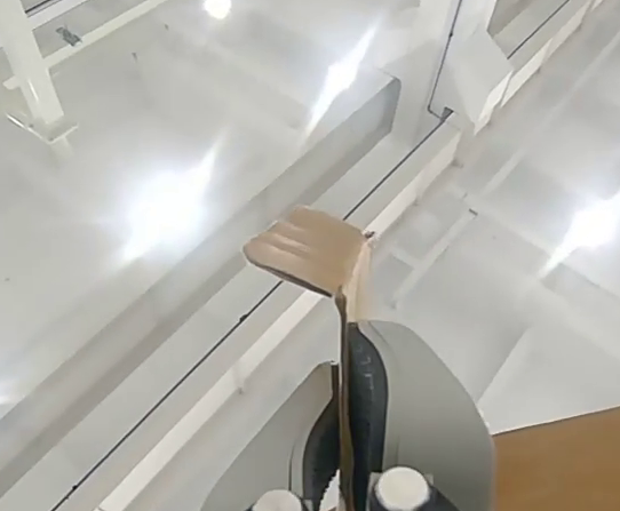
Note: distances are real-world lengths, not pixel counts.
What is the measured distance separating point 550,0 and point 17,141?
5.204m

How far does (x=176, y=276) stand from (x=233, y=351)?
0.811 metres

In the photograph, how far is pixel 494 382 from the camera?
13.098 ft

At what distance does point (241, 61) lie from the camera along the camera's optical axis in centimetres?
504.6

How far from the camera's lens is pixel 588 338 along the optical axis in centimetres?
402.0

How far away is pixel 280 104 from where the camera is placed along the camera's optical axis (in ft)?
16.478

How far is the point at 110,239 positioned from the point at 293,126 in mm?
1834

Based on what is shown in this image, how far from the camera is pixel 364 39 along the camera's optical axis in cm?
535.7

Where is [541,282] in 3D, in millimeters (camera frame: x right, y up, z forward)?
(1910, -205, 4378)

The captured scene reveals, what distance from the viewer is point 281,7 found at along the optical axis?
17.264ft

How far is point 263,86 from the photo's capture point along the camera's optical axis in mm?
5030

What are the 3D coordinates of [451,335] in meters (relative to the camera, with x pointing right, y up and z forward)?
(1.180, -0.617, 4.300)

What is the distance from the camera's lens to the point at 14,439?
3.653 metres

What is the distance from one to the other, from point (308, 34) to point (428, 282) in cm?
246.4

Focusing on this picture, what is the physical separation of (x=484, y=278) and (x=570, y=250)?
0.721m

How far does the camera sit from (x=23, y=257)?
4.098 metres

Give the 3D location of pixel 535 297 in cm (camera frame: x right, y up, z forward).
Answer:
(184.8, -32.0, 432.0)

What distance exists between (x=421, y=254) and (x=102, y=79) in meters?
2.983
